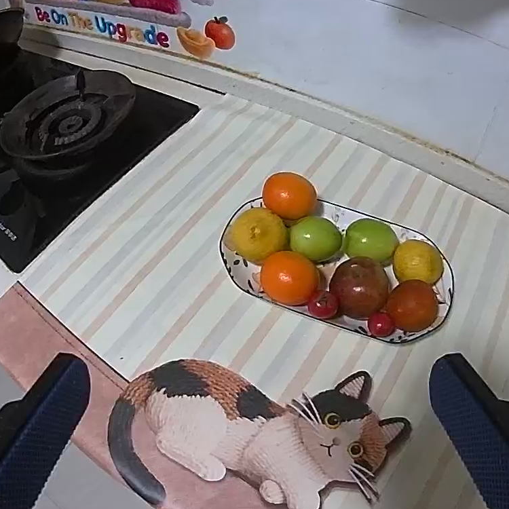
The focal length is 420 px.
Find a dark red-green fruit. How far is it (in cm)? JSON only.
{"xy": [360, 286], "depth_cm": 41.0}
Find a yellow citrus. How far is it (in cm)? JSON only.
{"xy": [255, 235], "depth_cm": 44.3}
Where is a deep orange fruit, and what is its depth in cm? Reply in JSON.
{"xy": [412, 305], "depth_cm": 39.9}
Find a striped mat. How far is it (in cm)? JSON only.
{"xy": [153, 249], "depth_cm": 51.5}
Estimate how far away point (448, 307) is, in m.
0.43
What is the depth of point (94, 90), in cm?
68.6
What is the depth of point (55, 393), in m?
0.09
